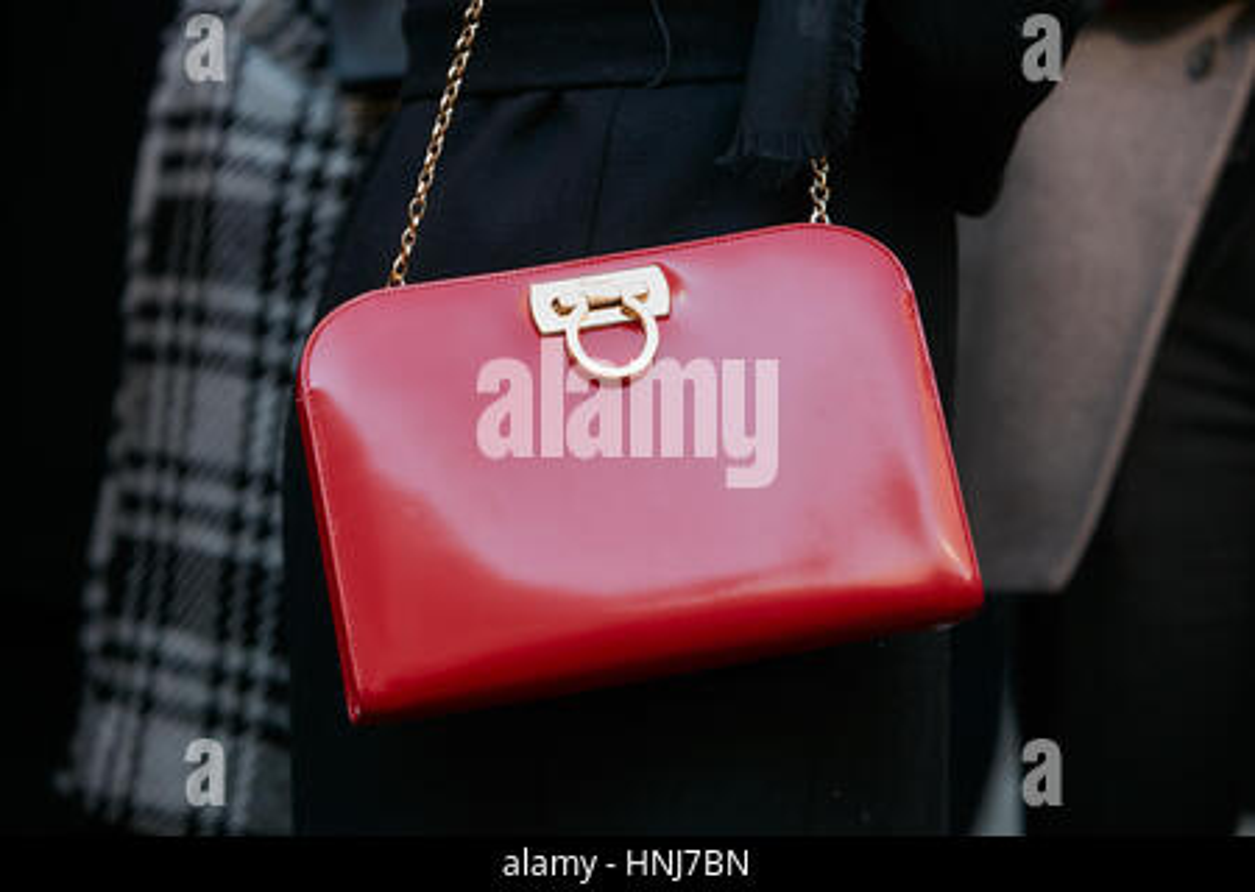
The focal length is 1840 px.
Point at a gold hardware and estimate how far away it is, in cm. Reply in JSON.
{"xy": [601, 313], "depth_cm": 70.0}
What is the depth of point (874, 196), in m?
0.742
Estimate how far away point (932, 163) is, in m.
0.746
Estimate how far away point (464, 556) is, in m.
0.690
